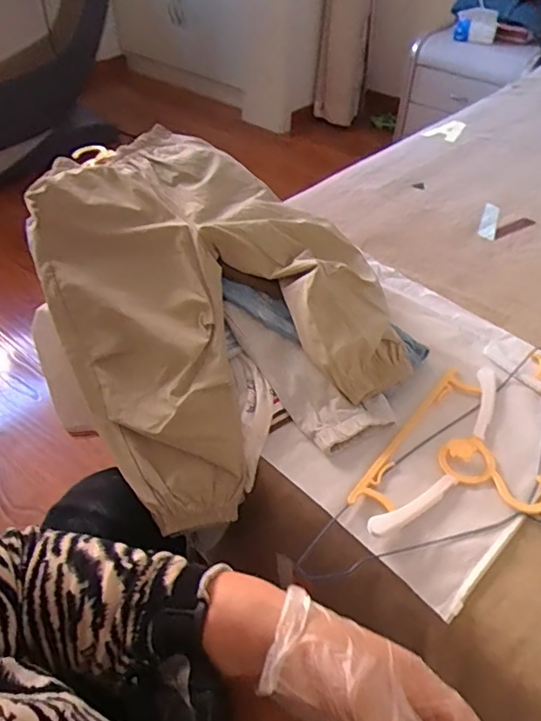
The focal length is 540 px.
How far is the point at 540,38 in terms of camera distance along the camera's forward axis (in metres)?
1.897

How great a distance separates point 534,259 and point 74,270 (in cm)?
67.2

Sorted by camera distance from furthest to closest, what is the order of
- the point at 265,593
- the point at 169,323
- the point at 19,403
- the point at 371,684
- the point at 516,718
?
the point at 19,403
the point at 169,323
the point at 516,718
the point at 265,593
the point at 371,684

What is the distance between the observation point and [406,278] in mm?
783

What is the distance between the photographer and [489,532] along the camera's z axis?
505 mm

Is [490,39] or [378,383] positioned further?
[490,39]

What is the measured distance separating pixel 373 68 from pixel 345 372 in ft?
7.373

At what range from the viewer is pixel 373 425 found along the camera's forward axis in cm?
57.2

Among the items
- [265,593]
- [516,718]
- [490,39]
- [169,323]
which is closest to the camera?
[265,593]

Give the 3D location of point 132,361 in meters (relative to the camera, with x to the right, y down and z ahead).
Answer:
(-0.160, 0.001, 0.621)

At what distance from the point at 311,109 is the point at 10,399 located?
5.952 ft

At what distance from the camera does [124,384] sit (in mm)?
617

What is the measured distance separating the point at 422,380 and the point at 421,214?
1.292 feet

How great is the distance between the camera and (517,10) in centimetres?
186.2

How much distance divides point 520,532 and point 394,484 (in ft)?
0.396

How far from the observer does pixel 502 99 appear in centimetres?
131.3

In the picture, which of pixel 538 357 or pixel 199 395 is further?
pixel 538 357

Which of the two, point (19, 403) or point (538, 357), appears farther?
point (19, 403)

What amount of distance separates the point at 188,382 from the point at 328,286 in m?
0.189

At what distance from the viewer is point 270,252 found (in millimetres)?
676

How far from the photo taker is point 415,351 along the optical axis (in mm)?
646

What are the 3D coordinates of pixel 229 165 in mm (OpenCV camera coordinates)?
(-58, -274, 754)

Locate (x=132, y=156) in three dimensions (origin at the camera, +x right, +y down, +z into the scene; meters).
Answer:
(-0.191, -0.281, 0.740)
